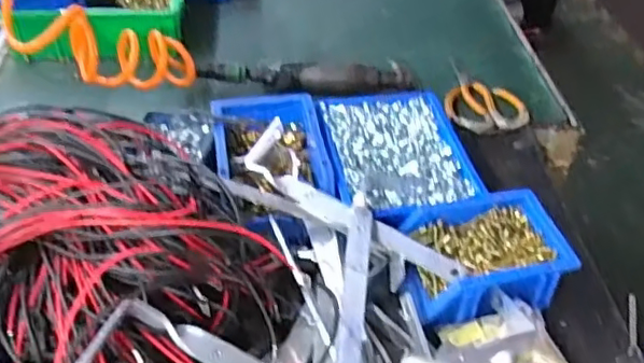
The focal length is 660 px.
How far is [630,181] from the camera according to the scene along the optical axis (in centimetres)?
205.5

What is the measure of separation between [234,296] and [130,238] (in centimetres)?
9.5

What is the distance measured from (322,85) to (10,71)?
42.7cm

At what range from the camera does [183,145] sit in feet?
2.452

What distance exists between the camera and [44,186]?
21.65 inches

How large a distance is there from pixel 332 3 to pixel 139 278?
745mm

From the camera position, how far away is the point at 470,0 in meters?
1.126

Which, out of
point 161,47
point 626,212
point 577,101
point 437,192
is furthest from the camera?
point 577,101

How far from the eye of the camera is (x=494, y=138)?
2.732 feet

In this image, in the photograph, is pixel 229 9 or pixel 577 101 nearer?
pixel 229 9

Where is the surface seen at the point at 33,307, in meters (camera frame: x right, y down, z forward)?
(-0.216, 0.095, 0.496)

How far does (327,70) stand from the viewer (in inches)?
34.53

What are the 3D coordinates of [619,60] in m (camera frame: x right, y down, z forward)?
(1.120, -0.453, 2.472)

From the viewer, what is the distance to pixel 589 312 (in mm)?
634

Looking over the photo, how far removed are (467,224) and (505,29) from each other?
52.1 centimetres

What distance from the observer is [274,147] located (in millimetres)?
698

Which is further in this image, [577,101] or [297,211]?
[577,101]

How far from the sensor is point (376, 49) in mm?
1007

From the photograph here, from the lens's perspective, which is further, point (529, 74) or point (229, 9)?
point (229, 9)

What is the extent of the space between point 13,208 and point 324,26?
635 mm

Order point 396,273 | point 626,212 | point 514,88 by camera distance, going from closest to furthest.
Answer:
point 396,273, point 514,88, point 626,212

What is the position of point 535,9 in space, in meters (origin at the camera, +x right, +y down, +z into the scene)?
(0.810, -0.651, 2.505)

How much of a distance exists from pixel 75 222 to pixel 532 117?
0.598 metres
